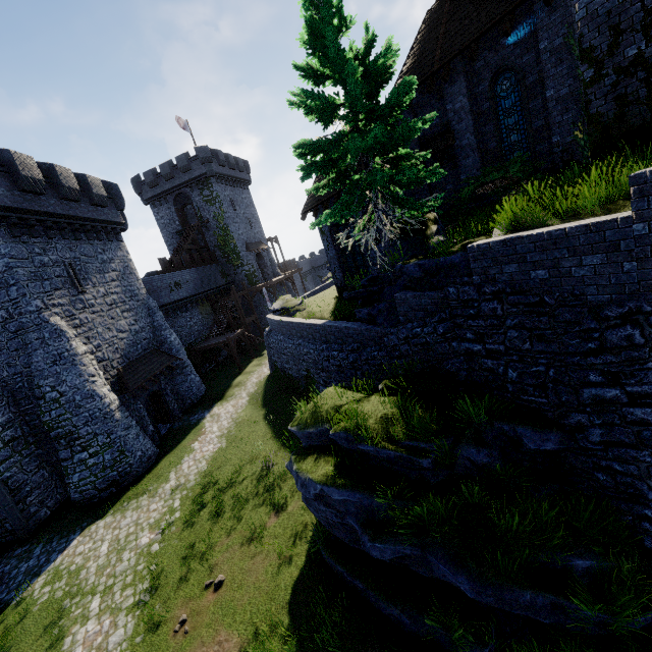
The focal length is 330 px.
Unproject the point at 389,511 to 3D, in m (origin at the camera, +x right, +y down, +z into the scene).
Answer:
(1.38, 4.03, 7.07)

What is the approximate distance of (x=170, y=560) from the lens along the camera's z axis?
36.2 ft

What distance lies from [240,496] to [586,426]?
11.7m

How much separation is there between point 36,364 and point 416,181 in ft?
62.0

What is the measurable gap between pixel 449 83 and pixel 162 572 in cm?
2149

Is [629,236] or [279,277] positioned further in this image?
[279,277]

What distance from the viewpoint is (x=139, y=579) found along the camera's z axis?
35.1 feet

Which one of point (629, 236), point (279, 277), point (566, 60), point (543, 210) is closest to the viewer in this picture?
point (629, 236)

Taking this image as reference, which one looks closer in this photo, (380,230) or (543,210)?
(543,210)

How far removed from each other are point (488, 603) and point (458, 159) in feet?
51.5

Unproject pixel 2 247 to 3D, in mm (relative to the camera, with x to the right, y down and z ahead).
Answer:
(-14627, -3570, 14742)

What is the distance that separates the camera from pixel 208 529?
1192cm

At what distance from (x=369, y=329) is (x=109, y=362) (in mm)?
15672

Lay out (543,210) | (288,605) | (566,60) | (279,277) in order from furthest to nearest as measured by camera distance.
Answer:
(279,277) → (566,60) → (288,605) → (543,210)

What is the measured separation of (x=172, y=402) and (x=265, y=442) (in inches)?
412

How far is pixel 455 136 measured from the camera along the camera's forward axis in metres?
14.5

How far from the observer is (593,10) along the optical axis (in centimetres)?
778

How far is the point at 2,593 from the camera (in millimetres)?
12008

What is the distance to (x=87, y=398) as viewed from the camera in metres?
16.2

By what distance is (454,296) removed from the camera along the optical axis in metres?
8.41

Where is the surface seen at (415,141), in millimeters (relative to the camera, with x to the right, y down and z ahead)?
(4460, -9252, 16312)

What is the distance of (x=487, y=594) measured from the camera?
570 centimetres

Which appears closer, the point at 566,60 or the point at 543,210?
the point at 543,210
